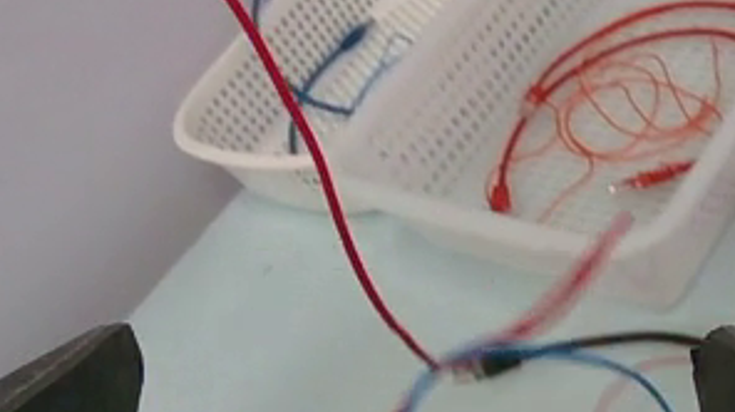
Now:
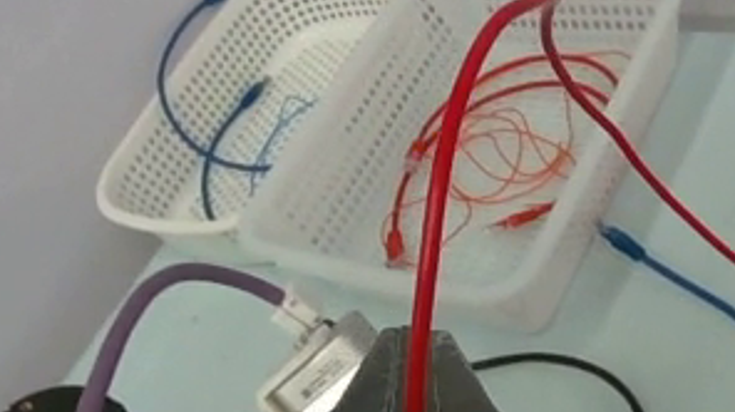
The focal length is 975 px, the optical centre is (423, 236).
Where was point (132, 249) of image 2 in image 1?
[209, 193]
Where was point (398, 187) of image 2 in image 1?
[510, 136]
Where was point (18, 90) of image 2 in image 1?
[101, 2]
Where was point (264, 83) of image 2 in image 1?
[368, 25]
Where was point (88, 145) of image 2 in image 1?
[171, 72]
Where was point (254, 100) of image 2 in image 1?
[355, 43]
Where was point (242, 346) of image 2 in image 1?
[316, 301]
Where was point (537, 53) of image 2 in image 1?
out of view
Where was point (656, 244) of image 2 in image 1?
out of view
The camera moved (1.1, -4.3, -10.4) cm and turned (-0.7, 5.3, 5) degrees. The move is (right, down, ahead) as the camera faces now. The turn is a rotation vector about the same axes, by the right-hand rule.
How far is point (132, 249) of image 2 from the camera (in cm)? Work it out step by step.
Match in image 1: (209, 193)
Lens distortion: small
Corrected for the turn = (209, 193) rotated by (0.7, -5.3, -5) degrees = (109, 203)
Shift in y = 203 − 249 = -46 px
Pixels from centre = 203 − 236 = -33 px
Depth = (focal length × move down − pixels from centre × move ahead) / shift = (975 × (-4.3) − (-33) × (-10.4)) / (-46) = (-4192.5 − 343.2) / (-46) = -4535.7 / (-46) = 98.6 cm
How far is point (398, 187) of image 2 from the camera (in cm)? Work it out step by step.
Match in image 1: (510, 136)
Lens distortion: small
Corrected for the turn = (510, 136) rotated by (0.7, -5.3, -5) degrees = (410, 121)
Shift in y = 121 − 187 = -66 px
Pixels from centre = 121 − 236 = -115 px
Depth = (focal length × move down − pixels from centre × move ahead) / shift = (975 × (-4.3) − (-115) × (-10.4)) / (-66) = (-4192.5 − 1196) / (-66) = -5388.5 / (-66) = 81.6 cm
